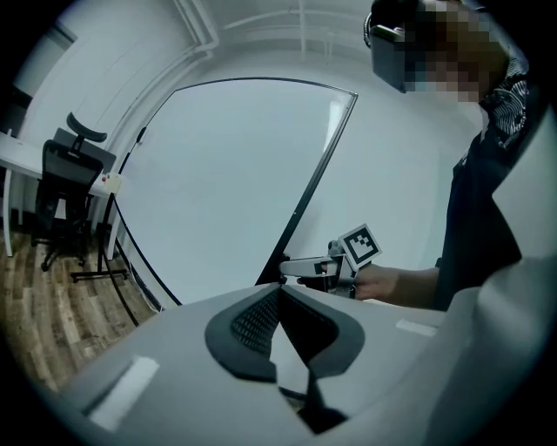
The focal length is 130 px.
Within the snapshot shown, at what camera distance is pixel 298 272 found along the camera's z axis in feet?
0.789

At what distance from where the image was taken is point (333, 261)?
0.756ft

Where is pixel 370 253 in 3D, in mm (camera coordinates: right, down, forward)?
(162, 55, 202)

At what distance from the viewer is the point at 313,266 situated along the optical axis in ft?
0.776

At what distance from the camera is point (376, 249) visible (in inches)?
7.96

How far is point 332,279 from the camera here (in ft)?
0.750

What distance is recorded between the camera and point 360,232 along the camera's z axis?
21.8 cm

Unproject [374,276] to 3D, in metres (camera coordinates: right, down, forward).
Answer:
(0.180, 0.103, 0.205)

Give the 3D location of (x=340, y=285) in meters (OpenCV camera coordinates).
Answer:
(0.113, 0.115, 0.213)

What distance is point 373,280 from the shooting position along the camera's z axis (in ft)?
0.672

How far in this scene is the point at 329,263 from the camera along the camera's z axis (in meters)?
0.232

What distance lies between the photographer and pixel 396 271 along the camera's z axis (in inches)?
7.93
